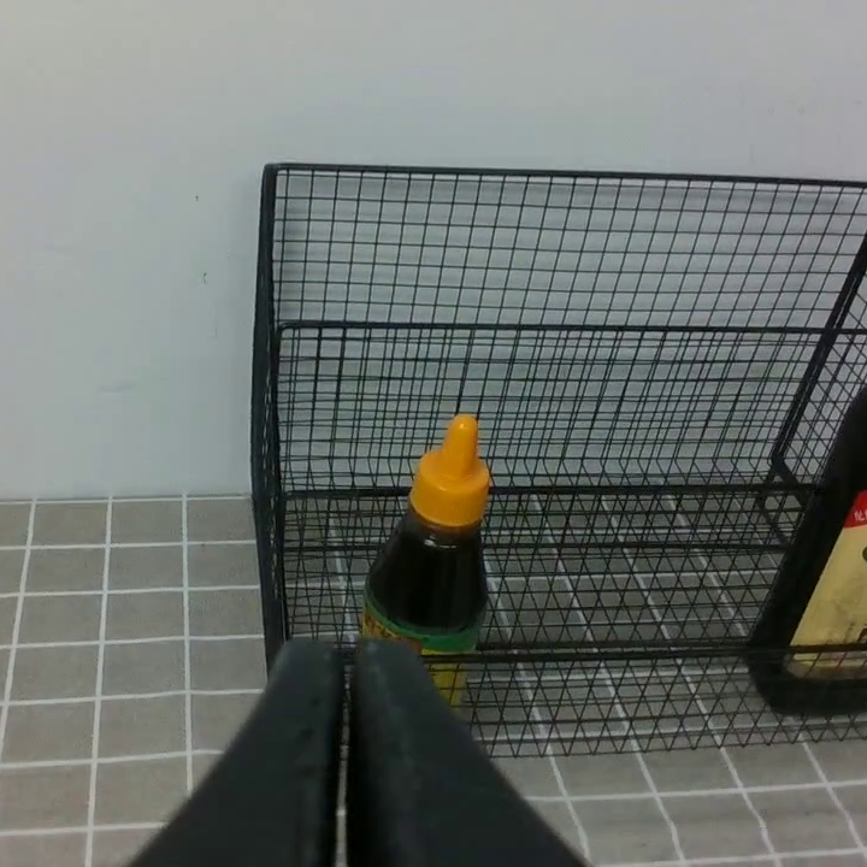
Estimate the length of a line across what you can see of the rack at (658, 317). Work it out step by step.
Actual span ≈ 31.9 cm
Edges: (641, 749), (661, 174)
Span in the image = √((661 − 641)² + (749 − 174)²) = 575 px
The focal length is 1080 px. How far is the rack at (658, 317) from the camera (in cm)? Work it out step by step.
Distance = focal length × actual span / span in the image = 1080 × 31.9 / 575 = 59.9 cm
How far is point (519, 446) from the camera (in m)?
0.717
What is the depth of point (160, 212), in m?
0.574
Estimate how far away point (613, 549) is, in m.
0.718
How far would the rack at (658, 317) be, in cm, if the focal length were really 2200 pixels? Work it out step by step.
Distance = focal length × actual span / span in the image = 2200 × 31.9 / 575 = 122.1 cm
